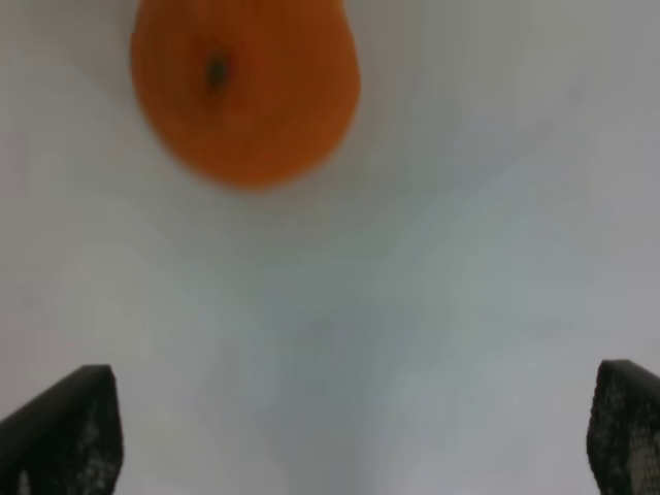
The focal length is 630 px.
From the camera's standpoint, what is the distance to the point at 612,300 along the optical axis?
0.270 meters

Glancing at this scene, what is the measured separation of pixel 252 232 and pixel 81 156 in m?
0.078

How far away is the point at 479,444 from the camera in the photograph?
282 millimetres

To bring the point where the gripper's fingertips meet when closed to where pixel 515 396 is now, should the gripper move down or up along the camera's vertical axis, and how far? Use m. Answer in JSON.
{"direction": "down", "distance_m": 0.035}

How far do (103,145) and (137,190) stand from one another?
23 millimetres

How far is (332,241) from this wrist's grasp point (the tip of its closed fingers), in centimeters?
15.2

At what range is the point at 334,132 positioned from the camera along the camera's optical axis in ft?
0.840

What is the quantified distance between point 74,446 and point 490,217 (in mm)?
197

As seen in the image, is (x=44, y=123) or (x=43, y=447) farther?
(x=44, y=123)

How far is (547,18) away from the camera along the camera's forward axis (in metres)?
0.253

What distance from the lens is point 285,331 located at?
0.905ft

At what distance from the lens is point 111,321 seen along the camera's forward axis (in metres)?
0.277

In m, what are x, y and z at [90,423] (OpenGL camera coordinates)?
(-0.045, -0.032, -0.117)

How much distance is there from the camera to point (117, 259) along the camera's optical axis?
273 millimetres

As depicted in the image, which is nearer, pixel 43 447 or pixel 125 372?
pixel 43 447

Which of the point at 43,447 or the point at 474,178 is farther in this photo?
the point at 474,178

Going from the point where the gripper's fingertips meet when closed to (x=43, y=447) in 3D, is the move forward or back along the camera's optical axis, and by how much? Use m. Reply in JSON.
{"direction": "back", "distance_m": 0.021}

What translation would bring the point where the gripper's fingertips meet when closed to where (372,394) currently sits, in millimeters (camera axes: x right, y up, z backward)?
(16, -35, -159)

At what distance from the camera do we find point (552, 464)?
11.16 inches

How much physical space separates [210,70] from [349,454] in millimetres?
176

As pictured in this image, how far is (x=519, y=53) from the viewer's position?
0.256 metres

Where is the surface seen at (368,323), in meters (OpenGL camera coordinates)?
(0.016, -0.033, -0.274)

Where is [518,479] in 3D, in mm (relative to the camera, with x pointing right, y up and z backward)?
(84, -104, -285)

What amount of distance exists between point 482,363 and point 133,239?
16.0cm

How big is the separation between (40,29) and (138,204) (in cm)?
8.0
